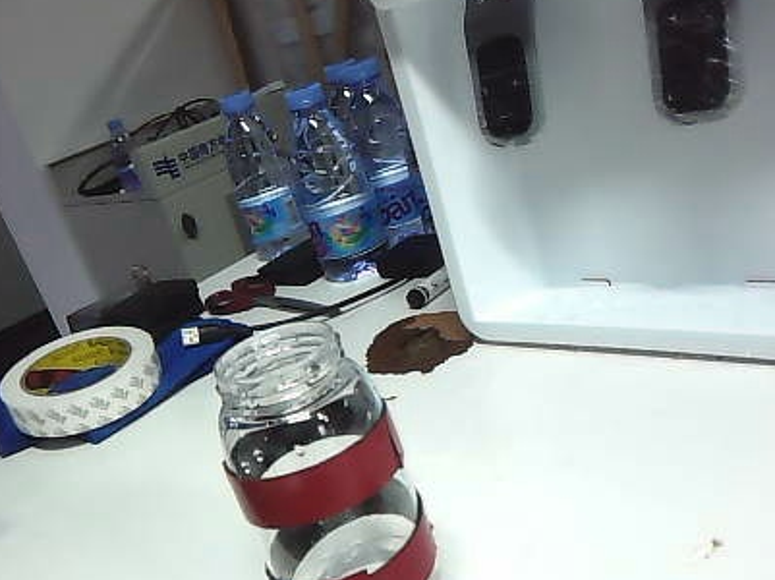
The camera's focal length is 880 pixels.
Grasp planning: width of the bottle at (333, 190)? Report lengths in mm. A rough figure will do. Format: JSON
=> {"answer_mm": 54}
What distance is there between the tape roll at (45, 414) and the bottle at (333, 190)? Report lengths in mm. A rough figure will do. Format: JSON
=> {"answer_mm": 300}
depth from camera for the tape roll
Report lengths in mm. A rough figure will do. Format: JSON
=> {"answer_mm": 618}
